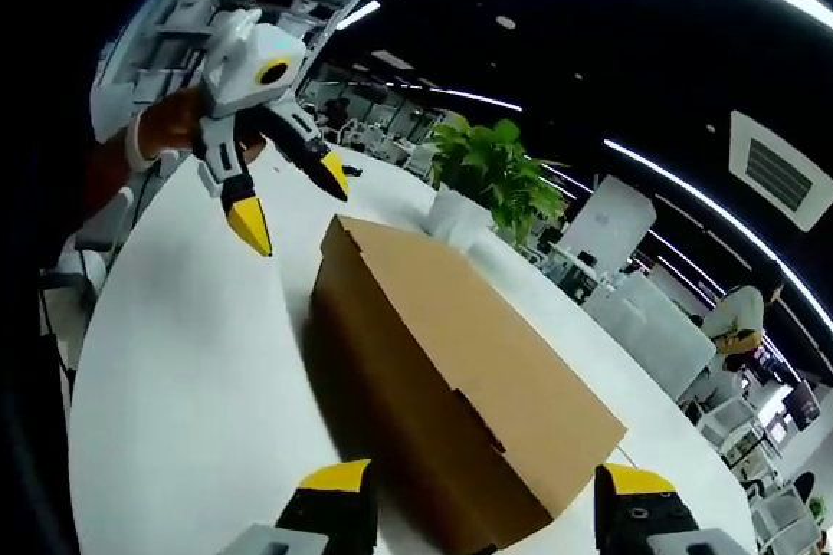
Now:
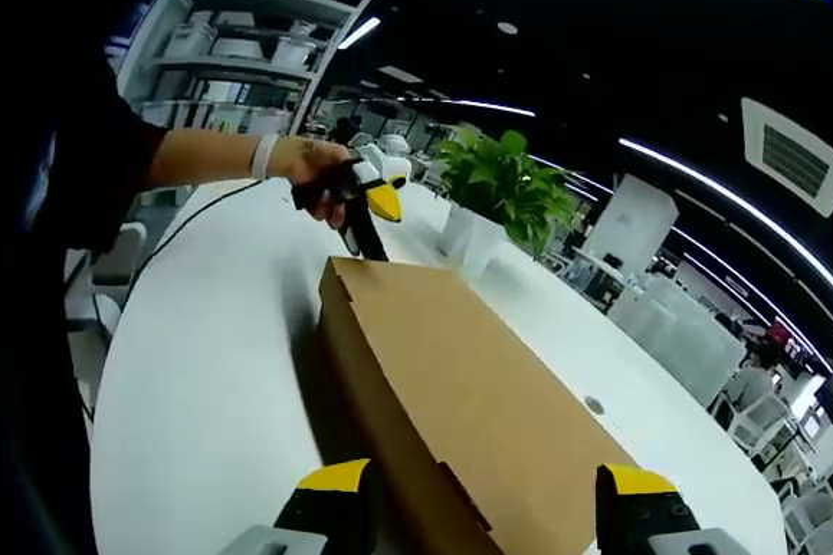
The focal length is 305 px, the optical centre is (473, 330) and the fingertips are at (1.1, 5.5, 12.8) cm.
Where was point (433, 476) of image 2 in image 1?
[446, 411]
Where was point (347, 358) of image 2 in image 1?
[354, 311]
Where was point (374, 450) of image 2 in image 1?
[383, 413]
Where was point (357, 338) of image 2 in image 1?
[368, 288]
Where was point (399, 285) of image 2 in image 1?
[404, 247]
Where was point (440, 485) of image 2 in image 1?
[454, 413]
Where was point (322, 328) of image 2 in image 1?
[322, 287]
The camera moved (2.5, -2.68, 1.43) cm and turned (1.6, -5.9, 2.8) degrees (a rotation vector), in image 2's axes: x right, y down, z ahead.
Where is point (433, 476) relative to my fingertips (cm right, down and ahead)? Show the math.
Same point in image 1: (446, 411)
Lens distortion: too large to triangulate
Depth by eye ≈ 13.7 cm
Right of the camera ≈ -1.9 cm
Down from the camera ≈ 7.2 cm
Offset = (right, down, depth) - fingertips = (-1.9, 7.2, 13.7) - (1.1, 5.5, 12.8) = (-3.0, 1.7, 0.9) cm
Would the fingertips close on that exact spot? maybe
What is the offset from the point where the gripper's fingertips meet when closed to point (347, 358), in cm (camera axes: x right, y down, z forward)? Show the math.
Same point in image 1: (354, 311)
Lens distortion: small
Without the rotation = (354, 311) rotated by (-1.6, 5.9, -2.8) degrees = (388, 325)
Disparity in x = 388 - 347 = 41 px
Pixels from centre = 388 - 473 = -85 px
Depth = (focal length · move right - pixels from centre · move ahead) / disparity = (305 · 2.5 - (-85) · 1.43) / 41 = (762.5 - (-121.55)) / 41 = 884.05 / 41 = 21.6 cm
Right of the camera ≈ -9.5 cm
Down from the camera ≈ 2.2 cm
Offset = (right, down, depth) - fingertips = (-9.5, 2.2, 21.6) - (1.1, 5.5, 12.8) = (-10.6, -3.3, 8.8) cm
Would the fingertips close on that exact spot? no
